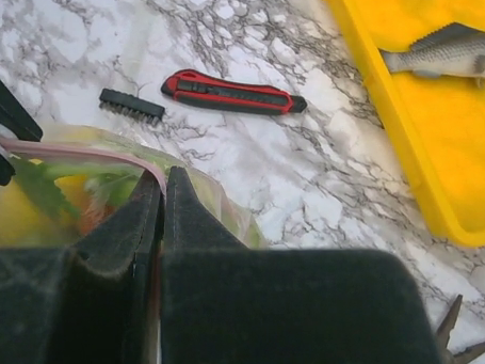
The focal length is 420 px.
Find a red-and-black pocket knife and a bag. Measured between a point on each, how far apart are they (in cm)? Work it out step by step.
Red-and-black pocket knife: pixel (191, 88), depth ≈ 46.8 cm
Bag: pixel (75, 176), depth ≈ 15.3 cm
Difference across the image ≈ 7.5 cm
Depth difference = 46.8 - 15.3 = 31.5 cm
Distance = √(difference across the image² + depth difference²) = √(7.5² + 31.5²) = 32.4 cm
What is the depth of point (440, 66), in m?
0.455
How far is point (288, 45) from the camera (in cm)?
50.5
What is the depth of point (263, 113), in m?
0.468
